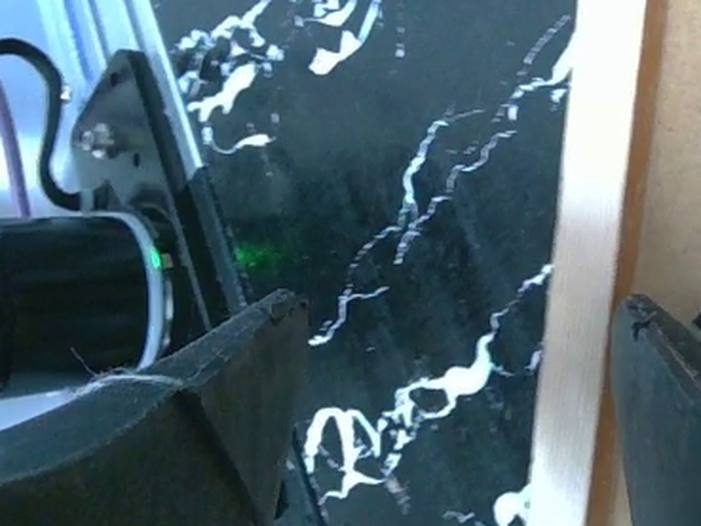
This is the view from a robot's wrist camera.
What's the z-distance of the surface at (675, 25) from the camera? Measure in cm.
14.6 centimeters
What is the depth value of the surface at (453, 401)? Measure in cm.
21.5 centimeters
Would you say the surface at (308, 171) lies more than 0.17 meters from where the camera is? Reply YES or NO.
YES
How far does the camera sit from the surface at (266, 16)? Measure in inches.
10.8 inches
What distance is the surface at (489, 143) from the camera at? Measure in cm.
20.0 centimeters
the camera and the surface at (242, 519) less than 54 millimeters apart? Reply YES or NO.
NO
